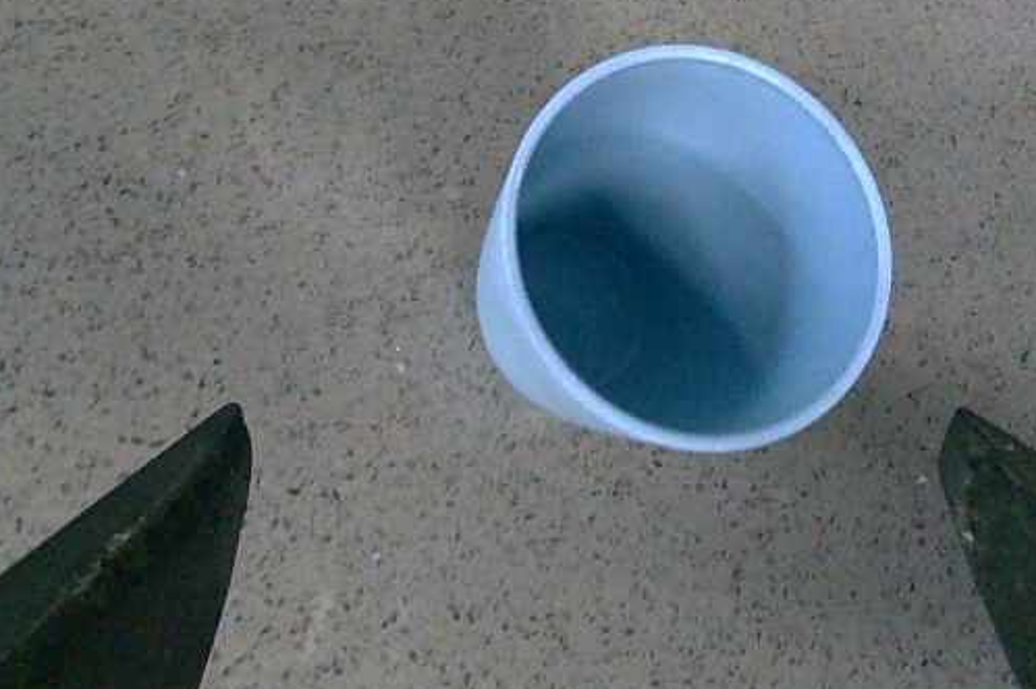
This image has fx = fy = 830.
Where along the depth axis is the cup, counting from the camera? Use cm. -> 22.9 centimetres
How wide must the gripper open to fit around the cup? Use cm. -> 7.5 centimetres
